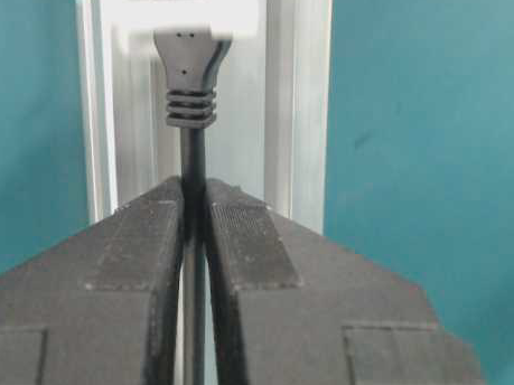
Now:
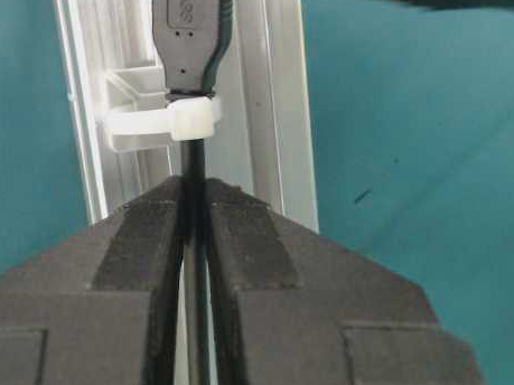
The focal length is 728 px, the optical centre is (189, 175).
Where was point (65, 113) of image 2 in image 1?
[70, 19]
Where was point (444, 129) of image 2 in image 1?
[450, 82]
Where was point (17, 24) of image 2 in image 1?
out of view
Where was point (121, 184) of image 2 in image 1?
[131, 95]
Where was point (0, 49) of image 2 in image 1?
out of view
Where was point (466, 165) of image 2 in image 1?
[466, 121]
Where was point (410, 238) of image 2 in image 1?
[403, 191]
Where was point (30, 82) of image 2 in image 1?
out of view
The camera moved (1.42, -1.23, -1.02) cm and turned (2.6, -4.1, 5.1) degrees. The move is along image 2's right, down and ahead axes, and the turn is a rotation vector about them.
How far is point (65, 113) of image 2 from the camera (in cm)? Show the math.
Match in image 1: (70, 19)
Lens distortion: small
Corrected for the turn = (70, 19) rotated by (-2.6, 4.1, -5.1) degrees = (112, 63)
Shift in y = 63 - 113 = -50 px
Pixels from centre = 63 - 175 = -112 px
Depth = (focal length * move down - pixels from centre * move ahead) / shift = (728 * (-1.23) - (-112) * (-1.02)) / (-50) = (-895.44 - 114.24) / (-50) = -1009.68 / (-50) = 20.2 cm
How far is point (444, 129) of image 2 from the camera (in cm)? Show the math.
Match in image 1: (450, 82)
Lens distortion: small
Corrected for the turn = (450, 82) rotated by (-2.6, 4.1, -5.1) degrees = (501, 88)
Shift in x = 501 - 444 = 57 px
Pixels from centre = 501 - 189 = 312 px
Depth = (focal length * move right - pixels from centre * move ahead) / shift = (728 * 1.42 - 312 * (-1.02)) / 57 = (1033.76 - (-318.24)) / 57 = 1352 / 57 = 23.7 cm
